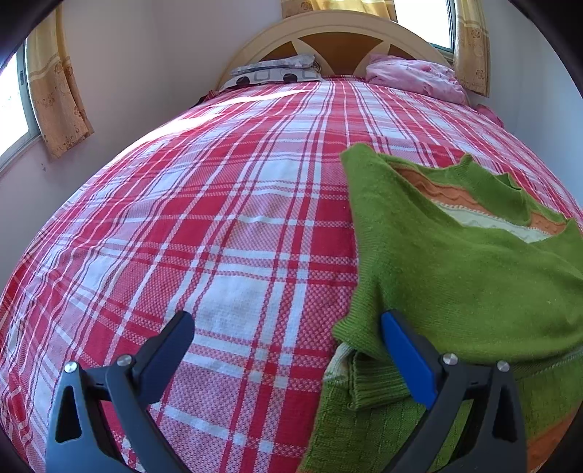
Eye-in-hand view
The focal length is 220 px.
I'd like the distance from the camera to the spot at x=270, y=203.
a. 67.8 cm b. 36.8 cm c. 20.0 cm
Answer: c
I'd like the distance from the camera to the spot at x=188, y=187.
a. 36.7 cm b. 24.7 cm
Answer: b
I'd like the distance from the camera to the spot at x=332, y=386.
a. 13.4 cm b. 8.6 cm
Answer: b
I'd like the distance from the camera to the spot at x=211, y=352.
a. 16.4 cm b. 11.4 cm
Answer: b
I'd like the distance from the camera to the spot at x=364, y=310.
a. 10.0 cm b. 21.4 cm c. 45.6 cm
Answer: a
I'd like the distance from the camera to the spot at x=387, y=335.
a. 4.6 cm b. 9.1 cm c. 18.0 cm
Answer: b
